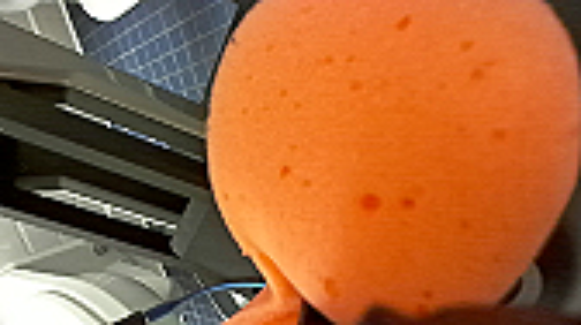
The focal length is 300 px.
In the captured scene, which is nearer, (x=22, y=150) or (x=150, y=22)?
(x=22, y=150)

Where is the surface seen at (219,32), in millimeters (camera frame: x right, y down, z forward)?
(-146, -308, 702)

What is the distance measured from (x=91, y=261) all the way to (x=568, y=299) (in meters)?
1.14

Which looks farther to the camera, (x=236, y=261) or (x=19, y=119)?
(x=236, y=261)

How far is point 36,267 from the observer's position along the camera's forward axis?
0.87m

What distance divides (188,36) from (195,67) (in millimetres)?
76

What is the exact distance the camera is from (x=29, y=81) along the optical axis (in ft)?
0.64

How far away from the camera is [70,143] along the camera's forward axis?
183 mm

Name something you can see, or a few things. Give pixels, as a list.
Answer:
- orange sponge (389, 157)

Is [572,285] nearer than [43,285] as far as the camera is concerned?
Yes

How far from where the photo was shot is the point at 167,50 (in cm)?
81.6

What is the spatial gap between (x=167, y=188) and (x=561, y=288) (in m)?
0.29

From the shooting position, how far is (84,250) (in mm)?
972

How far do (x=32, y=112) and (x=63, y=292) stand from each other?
21.98 inches

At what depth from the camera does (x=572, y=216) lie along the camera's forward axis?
0.21m

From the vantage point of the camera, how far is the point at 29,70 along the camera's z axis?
0.630ft

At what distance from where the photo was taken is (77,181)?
262mm

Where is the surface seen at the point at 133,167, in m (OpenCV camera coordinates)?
(-0.095, 0.002, 0.193)
